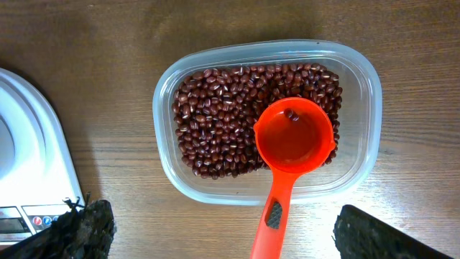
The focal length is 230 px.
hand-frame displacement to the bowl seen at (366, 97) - 95 mm right; 25 mm up; 82 mm forward
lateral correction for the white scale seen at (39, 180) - left
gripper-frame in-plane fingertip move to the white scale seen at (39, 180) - 211 mm left; 89 mm down
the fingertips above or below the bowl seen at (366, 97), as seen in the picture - below
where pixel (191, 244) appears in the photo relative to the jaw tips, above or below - below
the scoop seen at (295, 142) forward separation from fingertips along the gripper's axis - 99 mm
